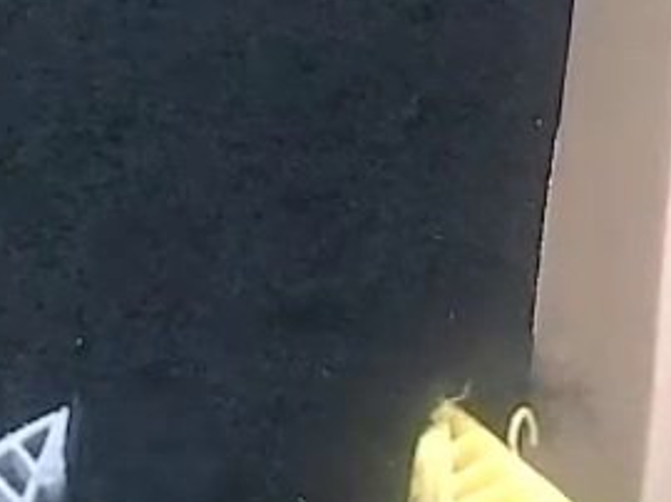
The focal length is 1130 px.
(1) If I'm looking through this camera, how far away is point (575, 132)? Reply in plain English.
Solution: Relative to the camera, point (575, 132) sits at a depth of 9.7 in.
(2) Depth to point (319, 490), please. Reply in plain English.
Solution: From the lens, point (319, 490) is about 8.1 in away.
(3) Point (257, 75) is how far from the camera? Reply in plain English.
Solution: The distance from the camera to point (257, 75) is 9.8 in.
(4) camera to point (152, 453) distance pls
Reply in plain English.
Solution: The picture puts point (152, 453) at a depth of 7.9 in.
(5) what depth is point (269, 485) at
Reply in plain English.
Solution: The z-distance from the camera to point (269, 485) is 8.0 in.
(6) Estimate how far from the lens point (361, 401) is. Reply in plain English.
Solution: Along the camera's viewing axis, point (361, 401) is 8.5 in out.
